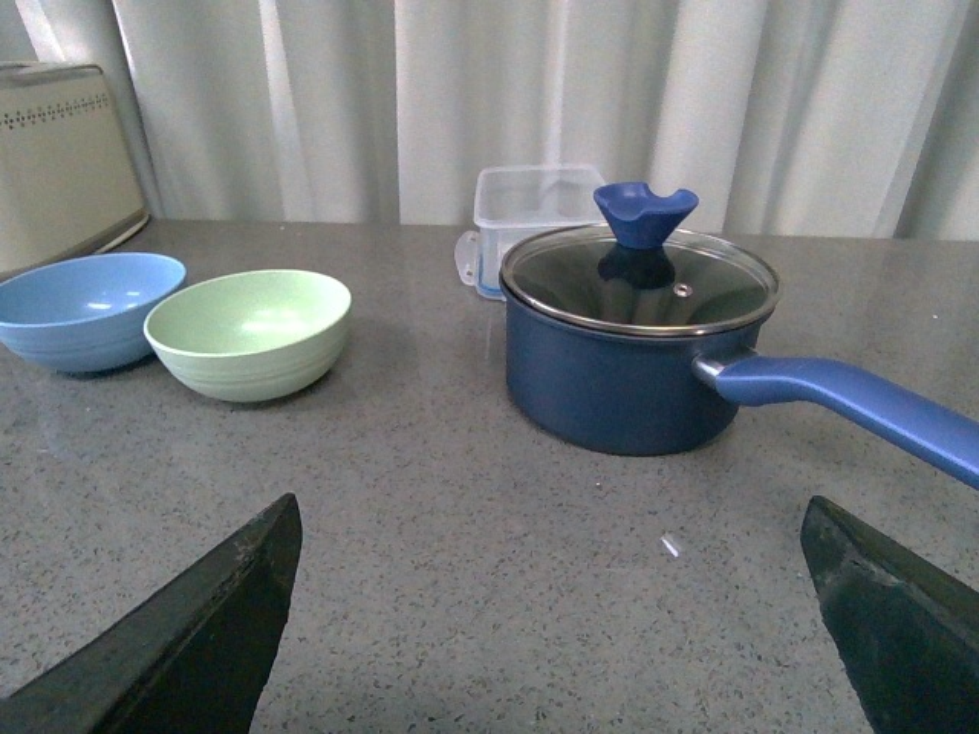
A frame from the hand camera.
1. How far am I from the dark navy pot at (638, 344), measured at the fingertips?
approximately 23.5 cm
